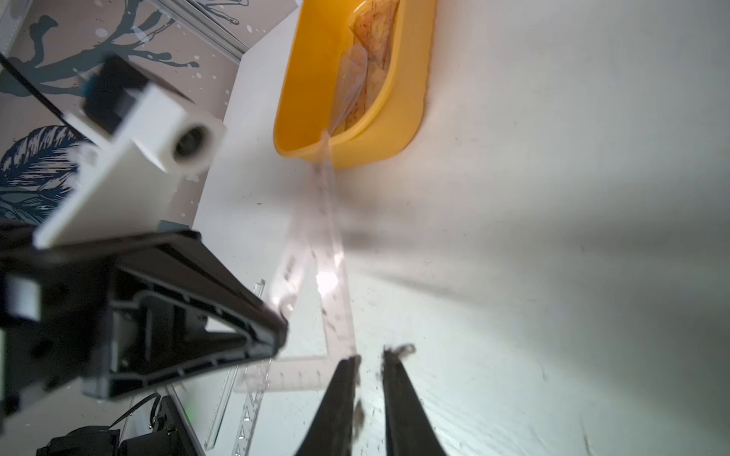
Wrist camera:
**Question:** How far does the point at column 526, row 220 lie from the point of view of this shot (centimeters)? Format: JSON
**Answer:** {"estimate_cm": 16.4}

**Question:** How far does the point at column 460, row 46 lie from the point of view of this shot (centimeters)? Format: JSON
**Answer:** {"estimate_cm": 22.5}

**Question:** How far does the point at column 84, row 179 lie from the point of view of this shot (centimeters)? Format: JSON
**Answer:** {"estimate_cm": 11.2}

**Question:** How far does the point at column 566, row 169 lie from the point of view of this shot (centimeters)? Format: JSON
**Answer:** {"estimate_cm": 15.7}

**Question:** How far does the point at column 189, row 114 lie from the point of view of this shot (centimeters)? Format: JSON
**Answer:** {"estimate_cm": 11.8}

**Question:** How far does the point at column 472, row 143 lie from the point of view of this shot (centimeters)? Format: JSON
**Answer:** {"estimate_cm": 19.8}

